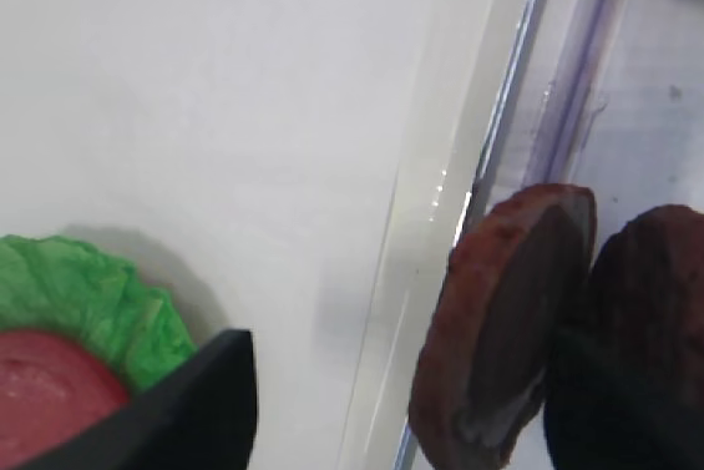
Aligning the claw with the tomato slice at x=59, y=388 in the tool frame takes 109 mm left and 47 mm down.
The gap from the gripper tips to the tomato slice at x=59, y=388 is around 135 mm.
